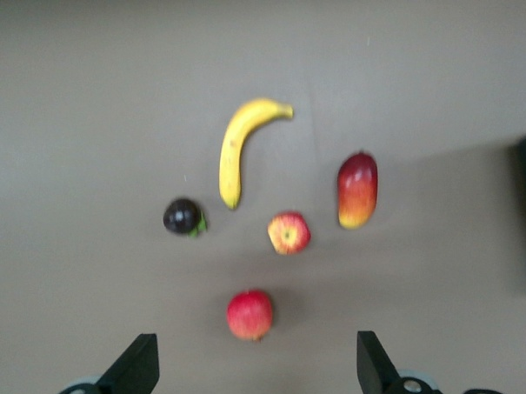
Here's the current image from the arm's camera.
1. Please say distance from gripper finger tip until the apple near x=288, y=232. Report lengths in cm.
About 35.5 centimeters straight-line.
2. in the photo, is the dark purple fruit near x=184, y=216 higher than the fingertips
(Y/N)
Y.
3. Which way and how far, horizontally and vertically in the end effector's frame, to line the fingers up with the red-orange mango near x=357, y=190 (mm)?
Aligning the claw with the red-orange mango near x=357, y=190 in the gripper's frame takes 126 millimeters right and 65 millimeters up.
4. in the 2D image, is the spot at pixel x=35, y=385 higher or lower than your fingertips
The spot at pixel x=35, y=385 is lower in the 2D image.
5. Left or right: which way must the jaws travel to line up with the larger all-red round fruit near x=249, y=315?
For the larger all-red round fruit near x=249, y=315, it's left.
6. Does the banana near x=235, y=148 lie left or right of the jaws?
left
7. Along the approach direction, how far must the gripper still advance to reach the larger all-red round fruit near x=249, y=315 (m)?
Roughly 0.362 meters.
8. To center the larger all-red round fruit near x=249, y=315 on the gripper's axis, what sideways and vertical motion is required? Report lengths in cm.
To center the larger all-red round fruit near x=249, y=315 on the tool axis, the gripper moves 4.0 centimeters left and 13.4 centimeters down.
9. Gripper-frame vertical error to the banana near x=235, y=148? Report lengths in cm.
The up/down move of the end effector in its own frame that lines it up with the banana near x=235, y=148 is 13.0 centimeters up.
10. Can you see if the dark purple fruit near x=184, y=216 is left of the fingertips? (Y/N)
Y
